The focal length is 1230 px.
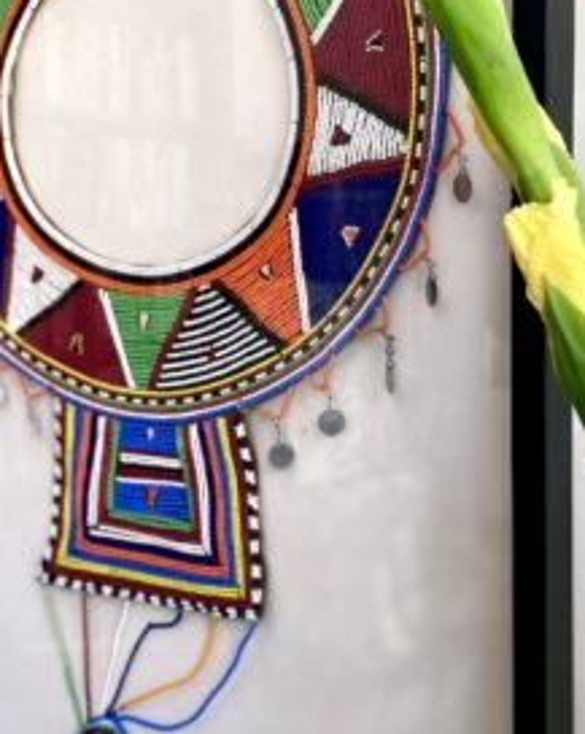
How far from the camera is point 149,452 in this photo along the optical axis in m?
0.72

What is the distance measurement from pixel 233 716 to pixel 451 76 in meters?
0.37

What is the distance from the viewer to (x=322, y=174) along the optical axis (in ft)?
2.10

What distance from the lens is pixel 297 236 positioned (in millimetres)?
653

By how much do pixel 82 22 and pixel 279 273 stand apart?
210mm

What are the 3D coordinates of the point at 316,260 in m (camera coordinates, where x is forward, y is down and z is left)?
(0.65, -0.06, -0.01)

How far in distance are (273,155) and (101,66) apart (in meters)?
0.14

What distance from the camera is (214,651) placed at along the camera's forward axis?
71 cm

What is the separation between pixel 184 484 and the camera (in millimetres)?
708

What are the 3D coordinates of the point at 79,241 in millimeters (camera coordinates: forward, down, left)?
(746, -75, 127)

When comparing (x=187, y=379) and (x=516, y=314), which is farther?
(x=187, y=379)

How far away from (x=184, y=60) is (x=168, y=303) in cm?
14

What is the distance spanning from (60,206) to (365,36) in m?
0.23

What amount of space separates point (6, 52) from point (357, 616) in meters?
0.41

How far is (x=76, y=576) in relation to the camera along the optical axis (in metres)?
0.77

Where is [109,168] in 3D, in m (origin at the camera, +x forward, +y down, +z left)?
(0.73, -0.12, 0.11)

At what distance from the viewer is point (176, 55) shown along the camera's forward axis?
70 centimetres

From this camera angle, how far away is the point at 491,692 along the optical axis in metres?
0.61

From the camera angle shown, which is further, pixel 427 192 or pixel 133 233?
pixel 133 233

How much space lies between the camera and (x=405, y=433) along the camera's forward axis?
0.63 meters

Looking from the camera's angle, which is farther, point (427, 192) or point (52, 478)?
point (52, 478)
